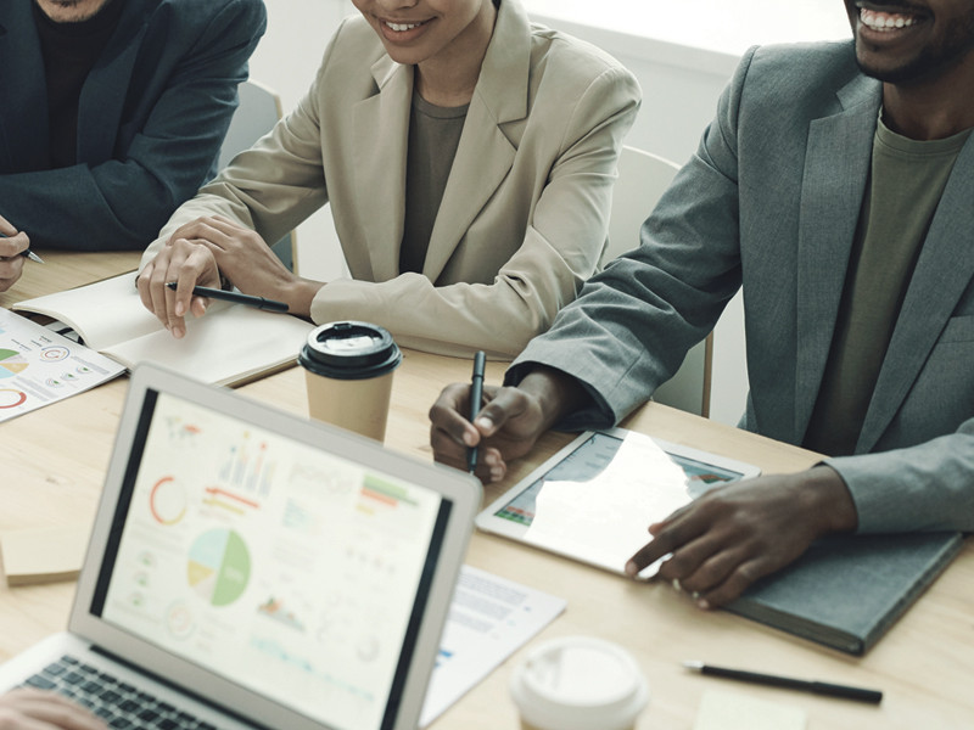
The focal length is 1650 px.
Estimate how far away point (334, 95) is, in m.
1.945
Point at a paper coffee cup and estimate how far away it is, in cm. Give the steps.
Position in the image: (350, 375)
Edges: (340, 323), (363, 434)
Span in pixels = √((363 − 340)² + (434 − 323)²) = 113 px
Actual span ≈ 9.6 cm
Distance = focal length × actual span ÷ span in pixels = 1650 × 9.6 ÷ 113 = 140.2 cm
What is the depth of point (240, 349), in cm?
163.6
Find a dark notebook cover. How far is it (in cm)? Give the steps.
Position in the image: (849, 587)
Edges: (727, 608), (958, 550)
Span in pixels = √((958 − 727)² + (608 − 550)²) = 238 px
Actual span ≈ 18.5 cm
Distance = focal length × actual span ÷ span in pixels = 1650 × 18.5 ÷ 238 = 128.3 cm
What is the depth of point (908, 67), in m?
1.556
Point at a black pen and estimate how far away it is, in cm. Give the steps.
Position in the image: (788, 681)
Edges: (683, 664), (880, 698)
Span in pixels = √((880 − 683)² + (698 − 664)²) = 200 px
Actual span ≈ 14.3 cm
Distance = focal length × actual span ÷ span in pixels = 1650 × 14.3 ÷ 200 = 118.0 cm
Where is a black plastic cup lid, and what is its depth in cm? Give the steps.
Position in the image: (350, 351)
Edges: (301, 351), (401, 353)
Span in pixels = √((401 − 301)² + (353 − 351)²) = 100 px
Actual span ≈ 8.3 cm
Distance = focal length × actual span ÷ span in pixels = 1650 × 8.3 ÷ 100 = 137.0 cm
